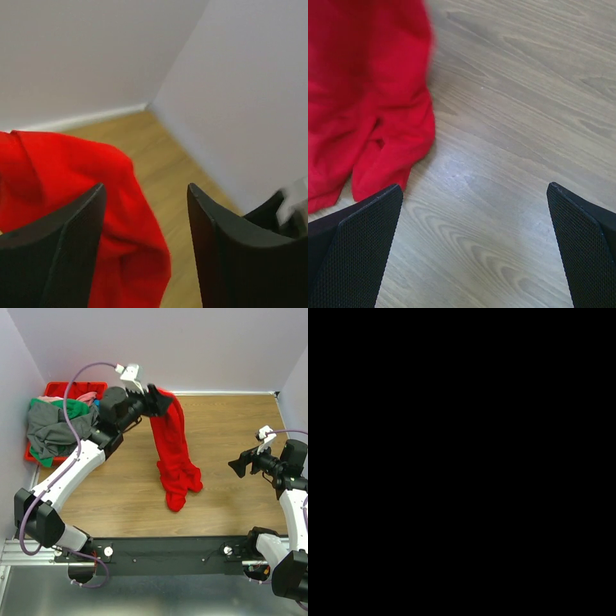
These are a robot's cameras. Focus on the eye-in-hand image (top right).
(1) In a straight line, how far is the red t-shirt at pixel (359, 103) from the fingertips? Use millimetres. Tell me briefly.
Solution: About 240mm from the red t-shirt at pixel (359, 103).
